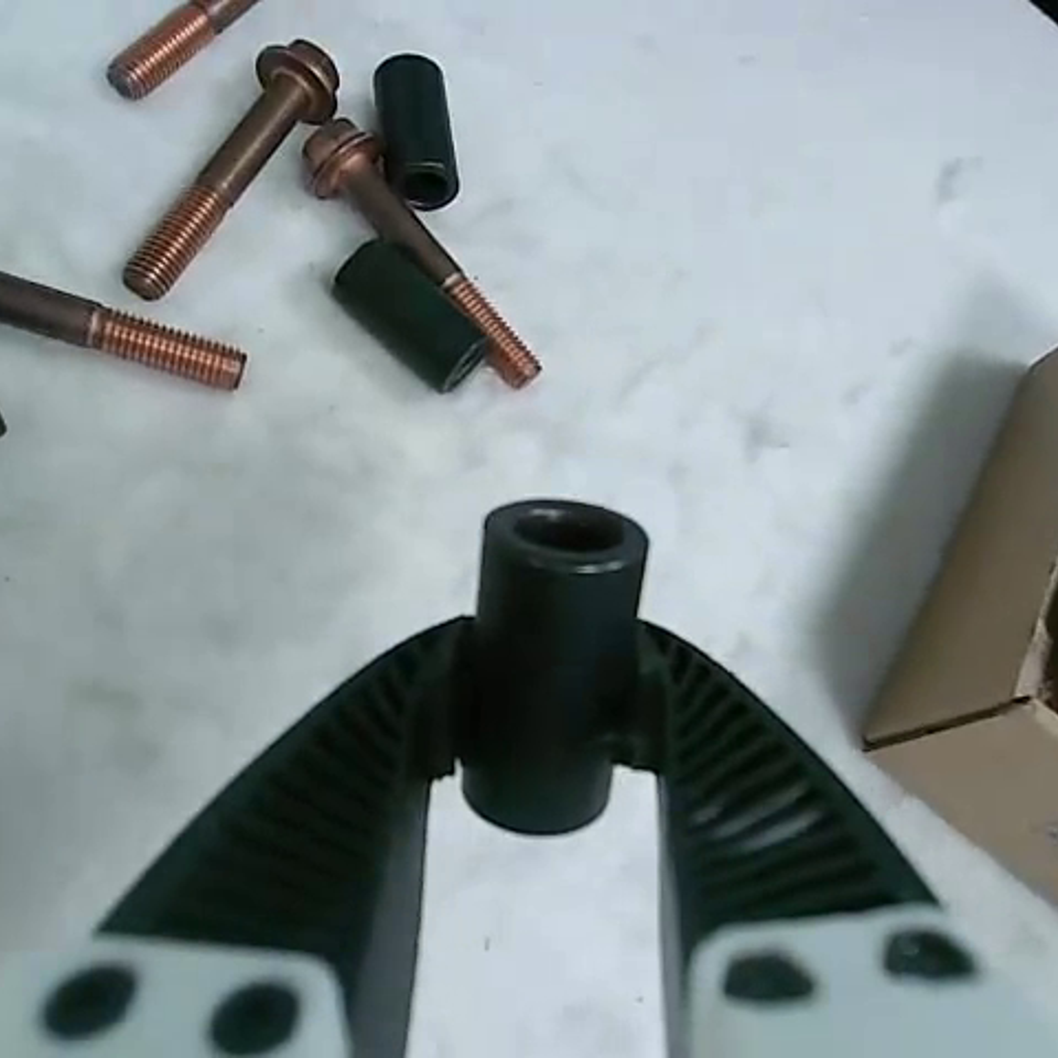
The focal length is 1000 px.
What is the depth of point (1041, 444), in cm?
25.1
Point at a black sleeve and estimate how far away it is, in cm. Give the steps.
Pixel: (547, 730)
Edges: (461, 664), (637, 671)
Span in the image = sqrt((637 - 461)**2 + (671 - 664)**2) = 176 px
Physical span ~ 2.1 cm
Distance = focal length * physical span / span in the image = 1000 * 2.1 / 176 = 11.9 cm
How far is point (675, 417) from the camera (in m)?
0.249
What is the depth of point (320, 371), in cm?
22.4
